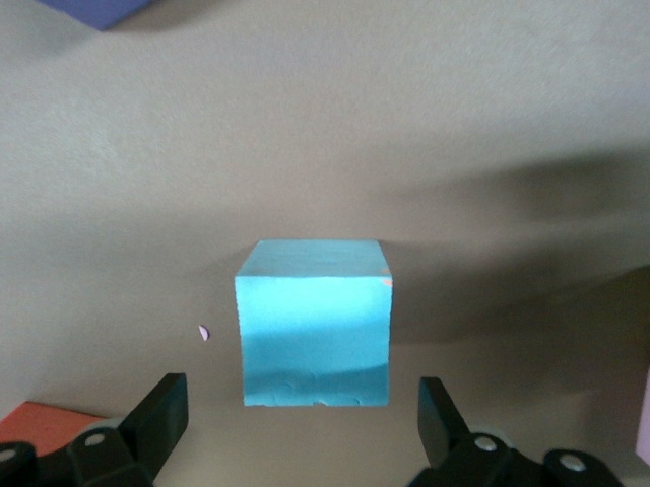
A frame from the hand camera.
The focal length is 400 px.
So if the orange block at (x=48, y=426) were to go to where the purple block at (x=98, y=17) is, what's that move in the camera's left/right, up/down and forward/back? [centimetres] Answer: 5.3 centimetres to the right, 20.0 centimetres up and 4.4 centimetres back
If the gripper's fingertips can travel only 3.6 centimetres, is the blue block at (x=315, y=298) out of reach? Answer: yep
